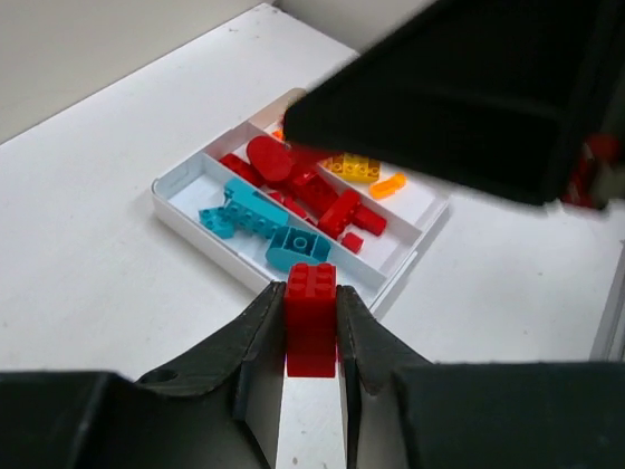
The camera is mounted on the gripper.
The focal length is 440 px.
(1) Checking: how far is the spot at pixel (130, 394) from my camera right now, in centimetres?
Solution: 4.0 centimetres from the camera.
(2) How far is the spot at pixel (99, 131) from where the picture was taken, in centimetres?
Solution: I'd say 55.6 centimetres.
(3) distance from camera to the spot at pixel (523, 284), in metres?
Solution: Close to 0.516 metres.
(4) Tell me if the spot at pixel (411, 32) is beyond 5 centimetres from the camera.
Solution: yes
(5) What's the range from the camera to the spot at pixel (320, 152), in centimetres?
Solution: I'd estimate 13.6 centimetres.
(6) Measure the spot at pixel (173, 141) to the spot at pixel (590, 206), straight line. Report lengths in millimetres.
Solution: Best guess: 532 millimetres.
